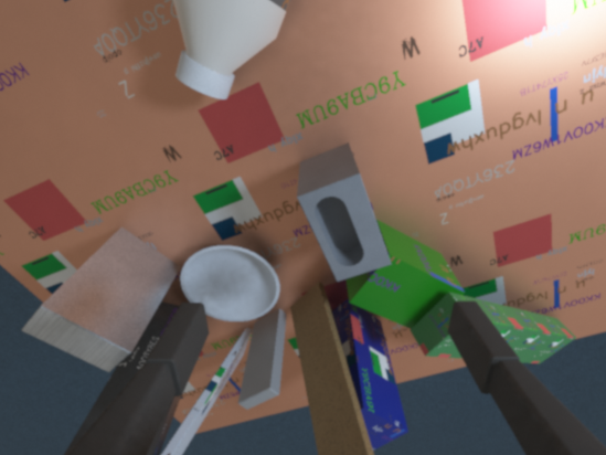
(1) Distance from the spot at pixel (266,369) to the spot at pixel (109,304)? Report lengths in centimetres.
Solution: 12.7 cm
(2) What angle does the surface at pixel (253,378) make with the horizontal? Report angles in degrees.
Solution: 90°
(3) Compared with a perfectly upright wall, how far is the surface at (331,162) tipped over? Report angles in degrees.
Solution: 0°
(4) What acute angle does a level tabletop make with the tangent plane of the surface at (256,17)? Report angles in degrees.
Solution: 42°
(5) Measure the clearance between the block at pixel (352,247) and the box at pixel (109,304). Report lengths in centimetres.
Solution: 13.9 cm
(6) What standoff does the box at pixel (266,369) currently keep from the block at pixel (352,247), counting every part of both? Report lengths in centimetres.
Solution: 9.9 cm
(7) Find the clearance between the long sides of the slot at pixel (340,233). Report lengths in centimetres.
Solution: 2.0 cm
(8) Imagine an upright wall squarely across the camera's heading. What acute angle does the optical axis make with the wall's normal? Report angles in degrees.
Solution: 60°
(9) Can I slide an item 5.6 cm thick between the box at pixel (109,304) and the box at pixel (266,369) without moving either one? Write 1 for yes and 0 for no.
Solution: 1
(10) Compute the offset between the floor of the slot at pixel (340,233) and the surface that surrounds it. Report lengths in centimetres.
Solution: 1.9 cm
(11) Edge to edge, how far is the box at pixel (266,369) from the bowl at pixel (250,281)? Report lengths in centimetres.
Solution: 1.5 cm
